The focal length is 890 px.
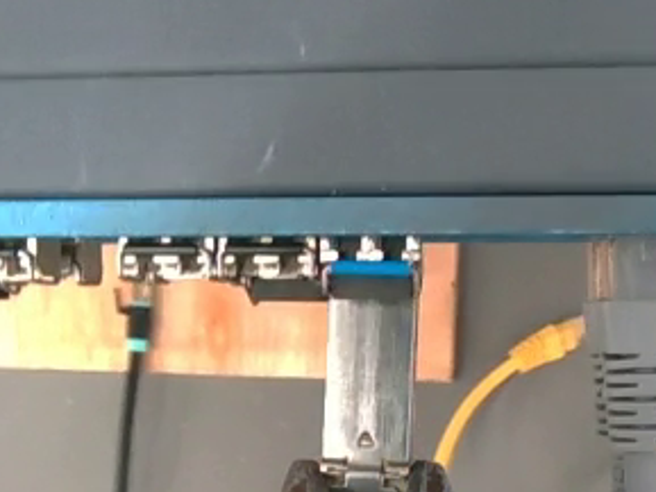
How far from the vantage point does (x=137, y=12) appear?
121 mm

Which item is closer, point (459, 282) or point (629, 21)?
point (629, 21)

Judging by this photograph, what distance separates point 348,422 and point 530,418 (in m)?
0.277

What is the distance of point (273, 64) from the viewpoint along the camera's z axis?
0.118 metres

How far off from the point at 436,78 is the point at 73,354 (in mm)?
347

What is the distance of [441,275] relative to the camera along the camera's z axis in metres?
0.398

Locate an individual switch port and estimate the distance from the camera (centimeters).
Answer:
(268, 268), 12.7 centimeters

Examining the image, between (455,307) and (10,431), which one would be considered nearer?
(455,307)

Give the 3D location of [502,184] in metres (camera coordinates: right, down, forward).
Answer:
(0.022, -0.008, 0.113)

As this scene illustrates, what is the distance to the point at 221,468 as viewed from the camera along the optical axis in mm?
414

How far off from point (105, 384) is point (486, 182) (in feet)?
1.147

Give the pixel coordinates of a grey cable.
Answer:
[643,363]

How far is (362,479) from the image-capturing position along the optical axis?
127 mm

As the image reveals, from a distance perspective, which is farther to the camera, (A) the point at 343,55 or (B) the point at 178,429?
(B) the point at 178,429

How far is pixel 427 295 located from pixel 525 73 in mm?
289

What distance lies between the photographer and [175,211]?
11.9cm

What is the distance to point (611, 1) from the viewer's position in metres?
0.112

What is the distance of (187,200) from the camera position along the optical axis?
11.9 cm

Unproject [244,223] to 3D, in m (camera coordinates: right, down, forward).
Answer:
(-0.011, -0.003, 0.118)

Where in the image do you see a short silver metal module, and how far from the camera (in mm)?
(371,377), 131 mm
